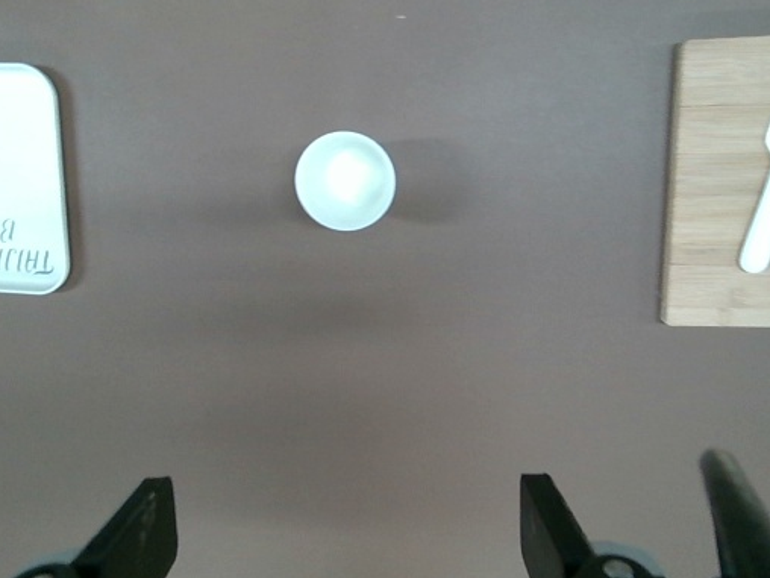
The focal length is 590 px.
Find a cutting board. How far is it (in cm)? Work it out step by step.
Position in the image: (731, 81)
Edges: (763, 37), (763, 325)
Apparent size = 325 − 37 = 288 px
Physical size ≈ 24.0 cm
Depth = focal length × physical size ÷ apparent size = 590 × 24.0 ÷ 288 = 49.2 cm
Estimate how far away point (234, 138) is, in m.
0.537
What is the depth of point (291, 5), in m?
0.509
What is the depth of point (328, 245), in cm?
54.7
